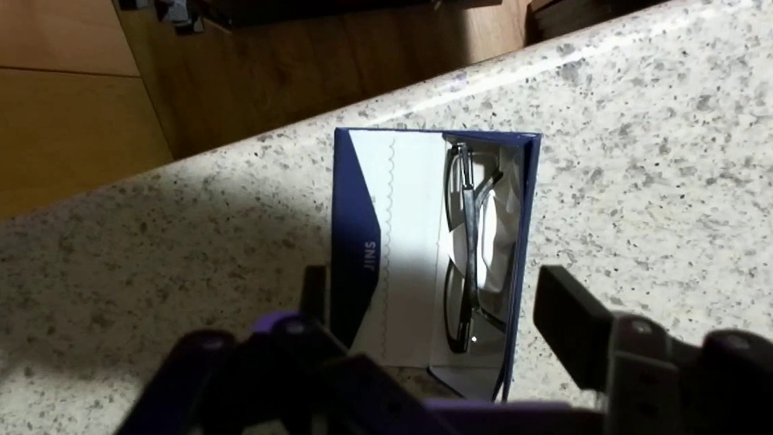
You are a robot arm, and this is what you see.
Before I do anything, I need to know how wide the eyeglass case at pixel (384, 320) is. Somewhere near 123 mm.
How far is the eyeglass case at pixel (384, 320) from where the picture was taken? Somewhere near 354 mm.
